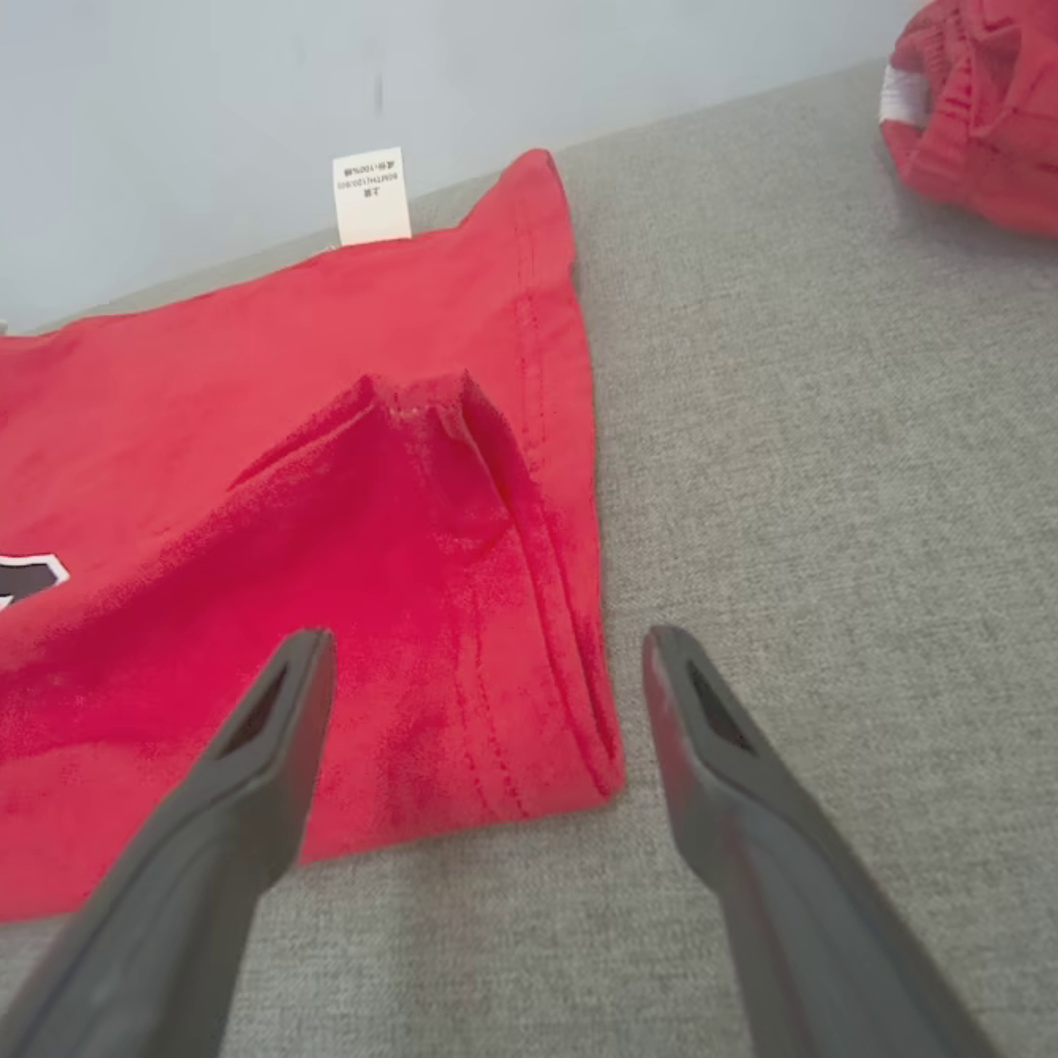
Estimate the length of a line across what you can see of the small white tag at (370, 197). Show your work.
True size ≈ 3.0 cm
Opposite edges: (365, 154), (376, 239)
Size in pixels = √((376 − 365)² + (239 − 154)²) = 86 px
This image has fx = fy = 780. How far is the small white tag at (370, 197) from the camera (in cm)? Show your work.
Distance from the camera = focal length × true size / size in pixels = 780 × 3.0 / 86 = 27.2 cm
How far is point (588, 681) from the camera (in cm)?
13.2
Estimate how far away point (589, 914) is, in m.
0.116
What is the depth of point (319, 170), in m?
0.458
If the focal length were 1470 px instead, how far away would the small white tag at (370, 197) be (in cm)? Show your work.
Distance from the camera = focal length × true size / size in pixels = 1470 × 3.0 / 86 = 51.3 cm
